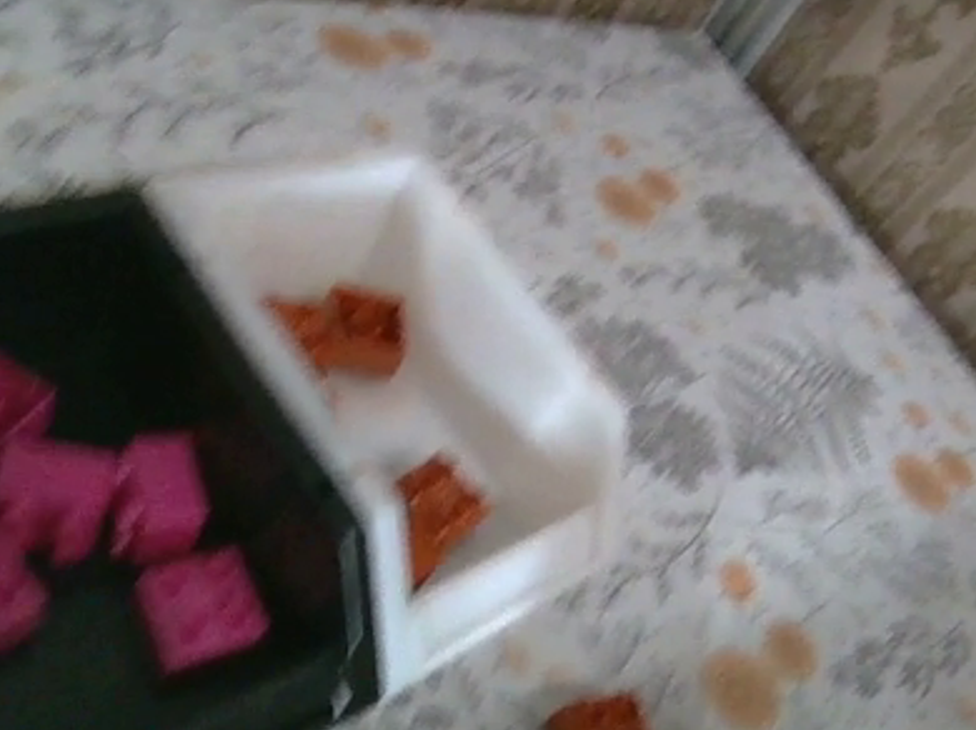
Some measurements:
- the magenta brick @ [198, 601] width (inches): 1.3
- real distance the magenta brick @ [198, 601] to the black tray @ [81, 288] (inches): 4.5
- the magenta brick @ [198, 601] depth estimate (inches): 12.1
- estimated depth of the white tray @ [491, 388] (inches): 15.7
